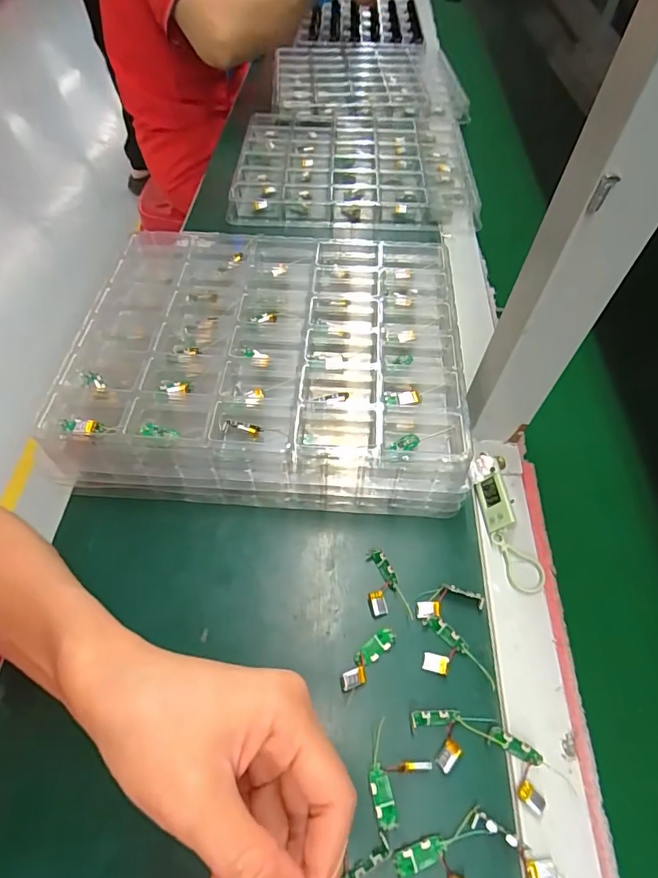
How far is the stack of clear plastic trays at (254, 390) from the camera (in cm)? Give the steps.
Endpoints: (38, 418), (472, 442)
Actual size: about 36.4 cm
Apparent size = sqrt((472 - 38)^2 + (442 - 418)^2) = 435 px
Focal length: about 480 px
Distance from the camera = focal length * actual size / apparent size = 480 * 36.4 / 435 = 40.2 cm
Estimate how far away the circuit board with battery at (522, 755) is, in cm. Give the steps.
Endpoints: (494, 726), (542, 815)
Actual size: about 5.5 cm
Apparent size = sqrt((542 - 494)^2 + (815 - 726)^2) = 101 px
Distance from the camera = focal length * actual size / apparent size = 480 * 5.5 / 101 = 26.1 cm
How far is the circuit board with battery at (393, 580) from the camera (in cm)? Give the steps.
Endpoints: (367, 555), (414, 618)
Actual size: about 5.3 cm
Apparent size = sqrt((414 - 367)^2 + (618 - 555)^2) = 79 px
Distance from the camera = focal length * actual size / apparent size = 480 * 5.3 / 79 = 32.2 cm
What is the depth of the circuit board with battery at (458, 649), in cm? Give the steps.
Endpoints: (419, 619), (493, 688)
Actual size: about 6.3 cm
Apparent size = sqrt((493 - 419)^2 + (688 - 619)^2) = 101 px
Distance from the camera = focal length * actual size / apparent size = 480 * 6.3 / 101 = 29.9 cm
